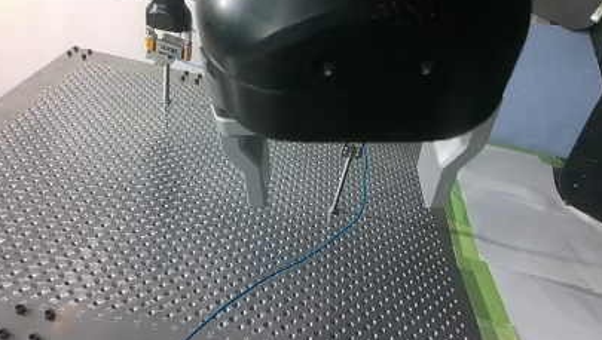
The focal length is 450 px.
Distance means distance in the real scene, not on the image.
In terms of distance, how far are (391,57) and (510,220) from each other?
2.688 feet

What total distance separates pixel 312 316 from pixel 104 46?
1264 millimetres

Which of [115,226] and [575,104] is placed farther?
[575,104]

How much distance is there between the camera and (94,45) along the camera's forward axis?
1.473 m

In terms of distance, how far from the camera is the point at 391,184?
82.2 centimetres

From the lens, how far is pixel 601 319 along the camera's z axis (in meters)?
0.647

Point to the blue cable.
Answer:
(318, 247)

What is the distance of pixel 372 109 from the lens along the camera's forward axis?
4.15 inches

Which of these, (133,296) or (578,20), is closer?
(133,296)

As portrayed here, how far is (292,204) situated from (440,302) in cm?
26.4

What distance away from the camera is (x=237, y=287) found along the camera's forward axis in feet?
1.829

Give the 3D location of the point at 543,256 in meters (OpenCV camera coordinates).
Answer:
(0.407, 0.145, 0.749)

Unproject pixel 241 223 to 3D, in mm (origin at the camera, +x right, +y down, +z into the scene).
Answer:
(-86, 78, 655)

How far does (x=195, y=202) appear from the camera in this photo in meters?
0.673

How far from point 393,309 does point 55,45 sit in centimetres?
140.8

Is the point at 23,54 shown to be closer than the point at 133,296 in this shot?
No

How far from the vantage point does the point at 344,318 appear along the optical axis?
55.3 centimetres

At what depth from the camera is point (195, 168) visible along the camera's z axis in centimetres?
74.2
